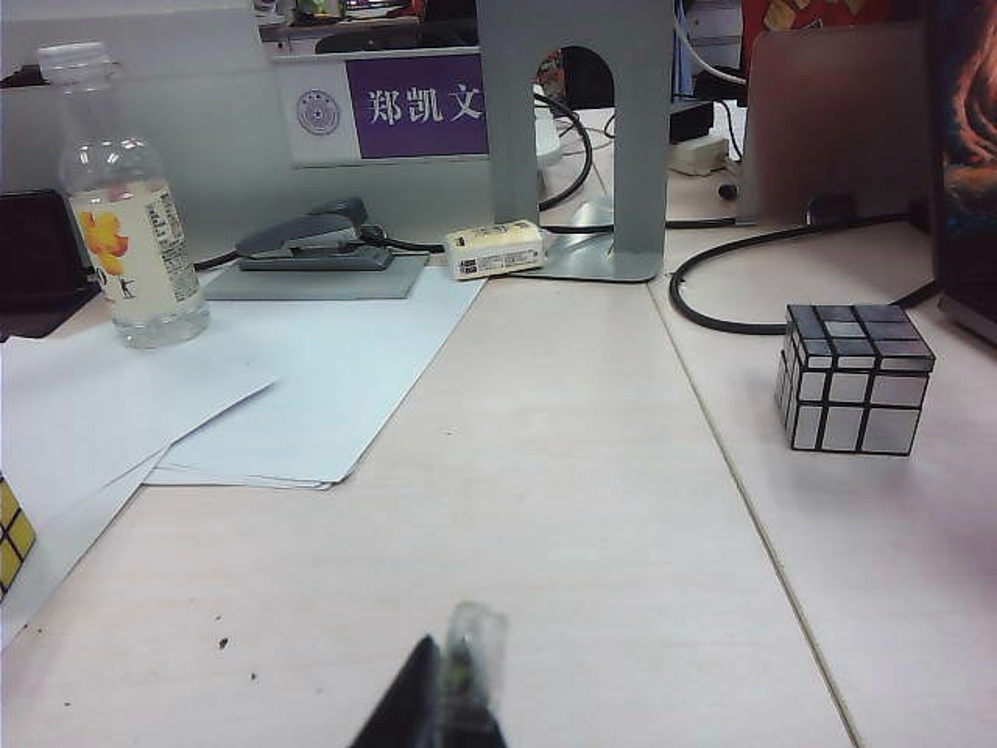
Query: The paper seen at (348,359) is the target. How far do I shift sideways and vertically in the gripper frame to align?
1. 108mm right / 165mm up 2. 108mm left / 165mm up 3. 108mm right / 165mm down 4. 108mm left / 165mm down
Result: 4. 108mm left / 165mm down
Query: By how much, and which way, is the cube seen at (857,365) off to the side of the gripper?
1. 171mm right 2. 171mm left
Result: 1. 171mm right
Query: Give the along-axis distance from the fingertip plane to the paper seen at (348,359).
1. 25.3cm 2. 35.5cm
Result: 2. 35.5cm
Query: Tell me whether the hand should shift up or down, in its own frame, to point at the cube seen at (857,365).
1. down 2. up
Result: 1. down
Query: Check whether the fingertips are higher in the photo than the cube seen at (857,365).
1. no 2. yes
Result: 1. no
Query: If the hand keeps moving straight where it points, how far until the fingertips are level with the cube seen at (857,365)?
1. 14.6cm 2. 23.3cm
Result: 2. 23.3cm
